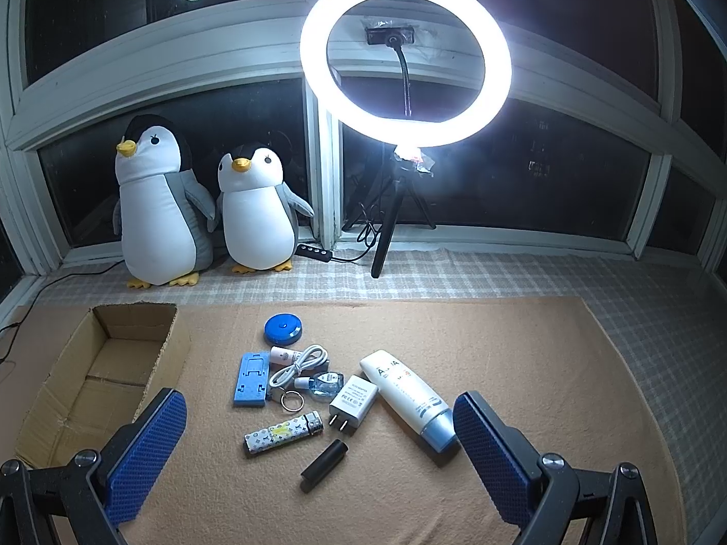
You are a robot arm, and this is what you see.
Query: With image x growing to the right, if the target is the patterned lighter and the gripper is at the blue cap near (x=438, y=432), is the error (target x minus gripper x) negative or positive?
Result: negative
Query: A bar sliding in from the left side of the image would reach which one last, the short black cylinder near (x=324, y=465) or the blue cap near (x=438, y=432)?
Result: the blue cap
